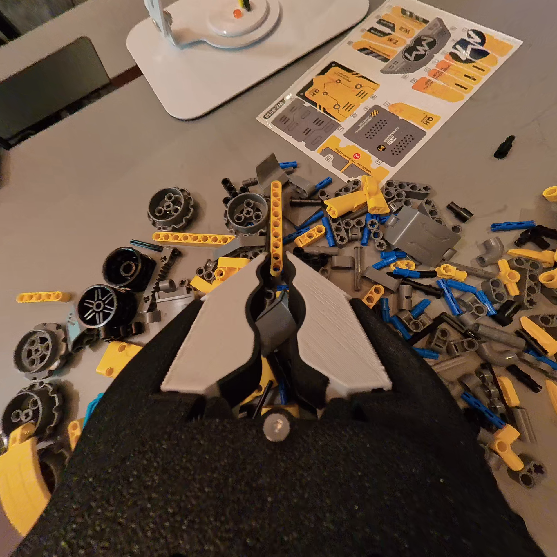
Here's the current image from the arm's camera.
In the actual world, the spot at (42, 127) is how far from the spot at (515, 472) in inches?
19.0 inches
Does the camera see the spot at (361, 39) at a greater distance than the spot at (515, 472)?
yes
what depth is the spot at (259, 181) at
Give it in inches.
7.1 inches
